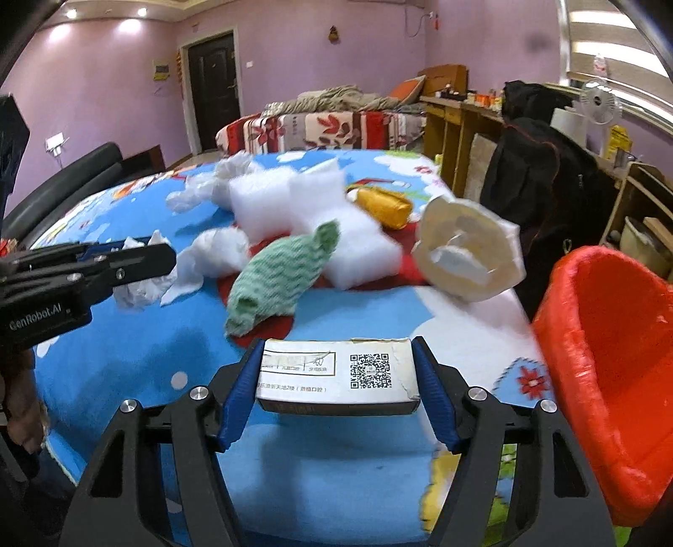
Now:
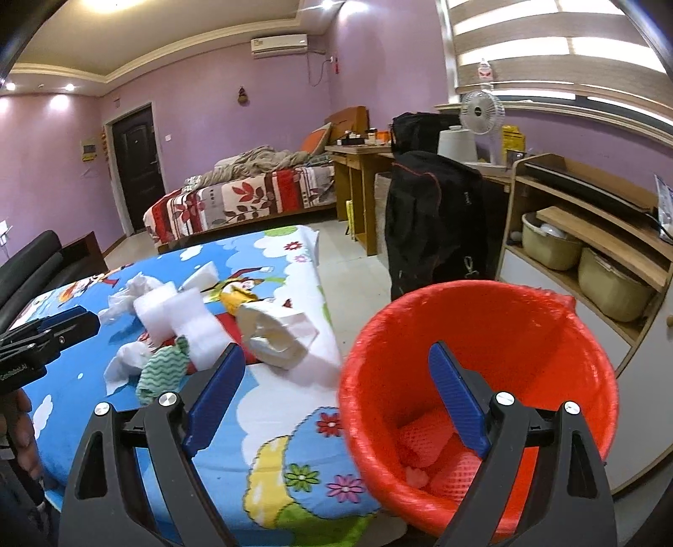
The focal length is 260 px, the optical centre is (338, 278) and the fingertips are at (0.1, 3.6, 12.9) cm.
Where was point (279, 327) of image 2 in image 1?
[493, 239]
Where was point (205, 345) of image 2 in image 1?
[360, 245]
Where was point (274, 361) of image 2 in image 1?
[455, 286]
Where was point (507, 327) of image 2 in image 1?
[639, 315]
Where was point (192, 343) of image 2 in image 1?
[338, 238]
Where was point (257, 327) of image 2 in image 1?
[455, 233]
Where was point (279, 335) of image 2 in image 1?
[485, 250]
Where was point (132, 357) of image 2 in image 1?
[225, 247]
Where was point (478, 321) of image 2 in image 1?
[620, 300]
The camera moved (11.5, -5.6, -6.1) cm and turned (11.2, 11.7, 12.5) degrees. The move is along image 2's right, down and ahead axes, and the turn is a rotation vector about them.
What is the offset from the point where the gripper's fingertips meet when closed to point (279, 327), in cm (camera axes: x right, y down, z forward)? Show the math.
In image 1: (493, 239)
Lens distortion: too large to triangulate
Depth ≈ 22.0 cm
Right of the camera ≈ -5.1 cm
Down from the camera ≈ 4.3 cm
From the fingertips = (right, down, depth) − fingertips = (-5.1, 4.3, 22.0) − (0.1, 3.6, 12.9) = (-5.2, 0.7, 9.1) cm
Would closing now pinch that exact spot? no
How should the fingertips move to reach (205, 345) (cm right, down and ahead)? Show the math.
In image 1: (360, 245)
Lens distortion: too large to triangulate
Depth ≈ 23.8 cm
Right of the camera ≈ -13.8 cm
Down from the camera ≈ 7.0 cm
From the fingertips = (right, down, depth) − fingertips = (-13.8, 7.0, 23.8) − (0.1, 3.6, 12.9) = (-13.9, 3.4, 10.9) cm
Would closing now pinch that exact spot? no
